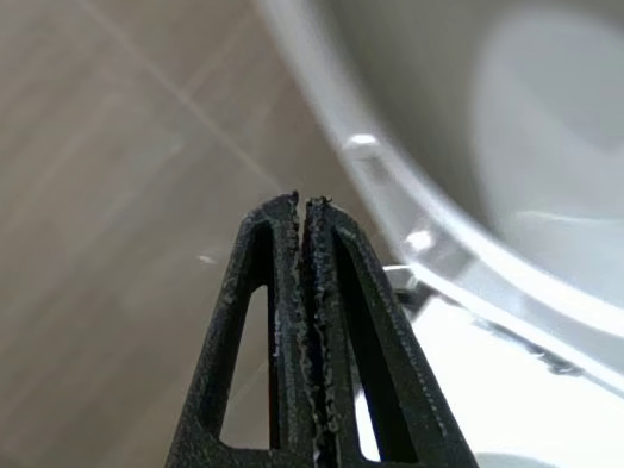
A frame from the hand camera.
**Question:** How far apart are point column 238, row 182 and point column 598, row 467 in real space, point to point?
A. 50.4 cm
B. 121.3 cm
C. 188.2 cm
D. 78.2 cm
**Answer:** A

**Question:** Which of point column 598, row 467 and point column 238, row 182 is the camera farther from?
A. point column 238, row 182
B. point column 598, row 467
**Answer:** A

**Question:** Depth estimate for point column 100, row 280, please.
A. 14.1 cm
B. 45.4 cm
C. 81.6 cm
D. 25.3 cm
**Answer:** C

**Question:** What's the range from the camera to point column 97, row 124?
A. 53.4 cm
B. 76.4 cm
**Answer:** B

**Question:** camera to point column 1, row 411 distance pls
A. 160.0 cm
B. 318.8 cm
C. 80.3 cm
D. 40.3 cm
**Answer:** C

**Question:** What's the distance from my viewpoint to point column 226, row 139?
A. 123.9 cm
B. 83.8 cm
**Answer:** B

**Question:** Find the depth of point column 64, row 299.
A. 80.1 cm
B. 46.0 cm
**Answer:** A

